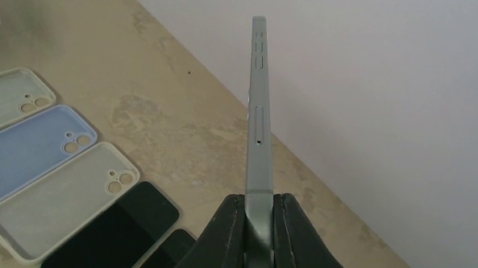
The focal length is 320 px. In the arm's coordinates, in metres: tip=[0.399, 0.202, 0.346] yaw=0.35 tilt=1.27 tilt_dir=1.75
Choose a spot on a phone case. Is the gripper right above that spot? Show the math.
Phone case: at (40, 216)
Going straight down, the gripper lands at: (260, 211)
Offset right in the picture ≈ -0.099 m
Offset up in the picture ≈ 0.104 m
Picture right, in the arm's axes = (cos(yaw), sin(yaw)) = (cos(0.35), sin(0.35)) = (0.939, 0.343)
Picture up, in the arm's axes = (-sin(yaw), cos(yaw)) = (-0.343, 0.939)
Move = offset right × picture right + offset up × picture up = -0.099 × (0.939, 0.343) + 0.104 × (-0.343, 0.939) = (-0.129, 0.064) m
Target = tip + move = (0.399, 0.202) + (-0.129, 0.064) = (0.270, 0.266) m
Distance to move = √((-0.129)² + 0.064²) = 0.144 m
Lined up (within 0.02 m)? 0.144 ≥ 0.02, so no
